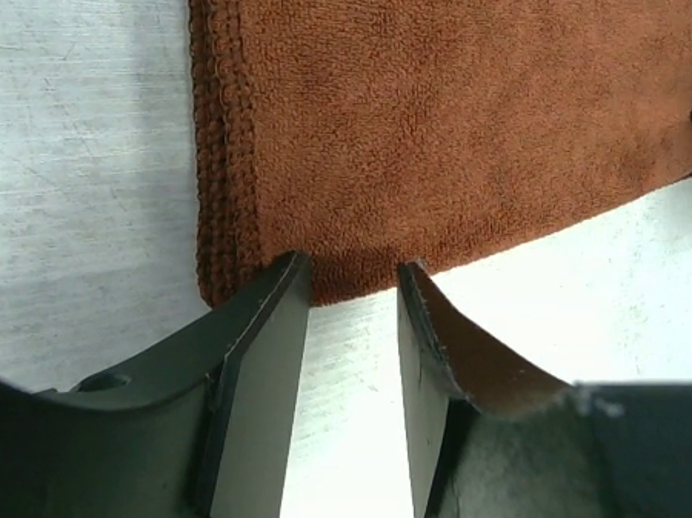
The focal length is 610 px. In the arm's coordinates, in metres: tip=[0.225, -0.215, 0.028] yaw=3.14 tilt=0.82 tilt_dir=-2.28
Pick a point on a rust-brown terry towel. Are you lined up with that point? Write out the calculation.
Rust-brown terry towel: at (462, 33)
Going straight down, the gripper lands at: (342, 267)
Error right in the image ≈ 0.034 m
Error up in the image ≈ 0.056 m
Image right, in the arm's axes = (cos(yaw), sin(yaw)) = (cos(3.14), sin(3.14)) = (-1.000, 0.002)
Image up, in the arm's axes = (-sin(yaw), cos(yaw)) = (-0.002, -1.000)
Move = error right · image right + error up · image up = 0.034 · (-1.000, 0.002) + 0.056 · (-0.002, -1.000) = (-0.034, -0.056) m
Target = tip + move = (0.225, -0.215) + (-0.034, -0.056) = (0.191, -0.271) m
Length of the move = √((-0.034)² + (-0.056)²) = 0.066 m
Lined up (within 0.02 m)? 0.066 ≥ 0.02, so no
